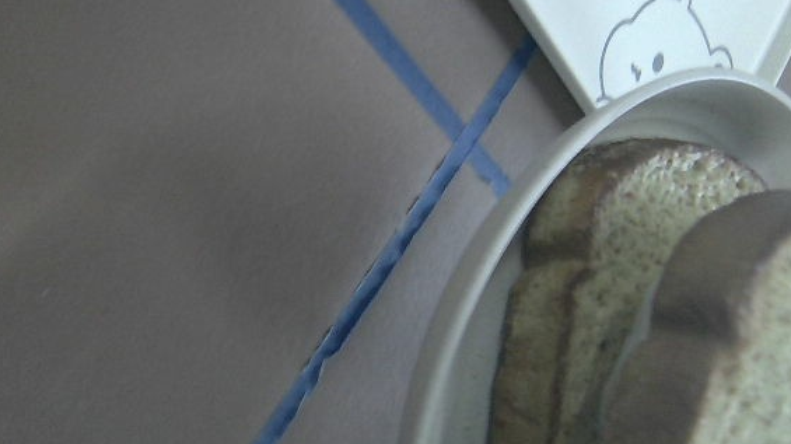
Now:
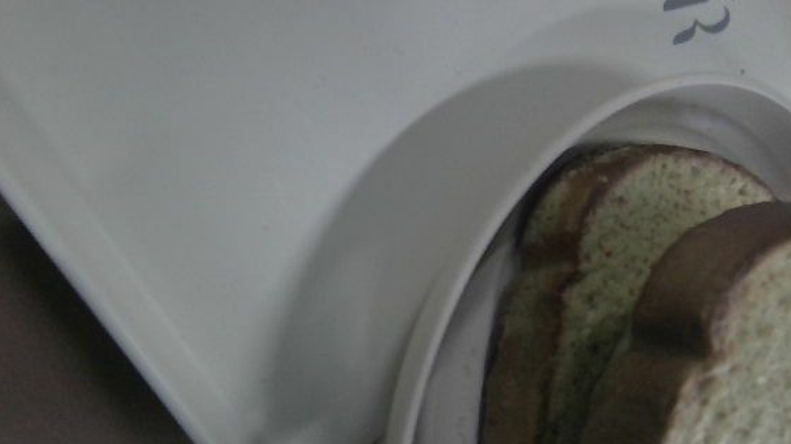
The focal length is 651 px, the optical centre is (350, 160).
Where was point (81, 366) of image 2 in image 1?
out of view
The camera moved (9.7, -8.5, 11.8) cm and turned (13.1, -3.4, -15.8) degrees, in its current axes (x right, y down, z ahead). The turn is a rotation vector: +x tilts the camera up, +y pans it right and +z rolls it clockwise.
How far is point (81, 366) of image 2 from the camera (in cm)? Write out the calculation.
Match in image 1: out of view, so can't triangulate
Estimated depth ≈ 13.1 cm
